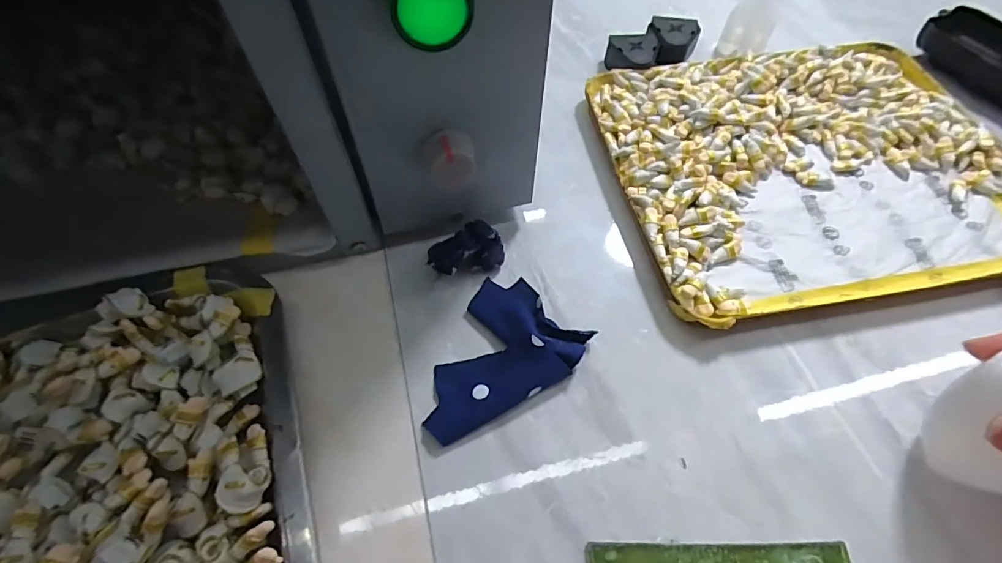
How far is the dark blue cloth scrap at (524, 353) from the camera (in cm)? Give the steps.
Edges: (538, 293), (438, 443)
Physical size: about 8.8 cm
Size in the image = sqrt((538 - 438)^2 + (443 - 293)^2) = 180 px
Focal length: about 470 px
Depth = focal length * physical size / size in the image = 470 * 8.8 / 180 = 23.0 cm
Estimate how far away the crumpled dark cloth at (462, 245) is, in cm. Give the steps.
Edges: (427, 251), (504, 251)
Physical size: about 4.2 cm
Size in the image = 504 - 427 = 77 px
Depth = focal length * physical size / size in the image = 470 * 4.2 / 77 = 25.6 cm
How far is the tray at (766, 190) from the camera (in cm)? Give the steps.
Edges: (622, 192), (1001, 151)
Physical size: about 24.2 cm
Size in the image = sqrt((1001 - 622)^2 + (192 - 151)^2) = 381 px
Depth = focal length * physical size / size in the image = 470 * 24.2 / 381 = 29.9 cm
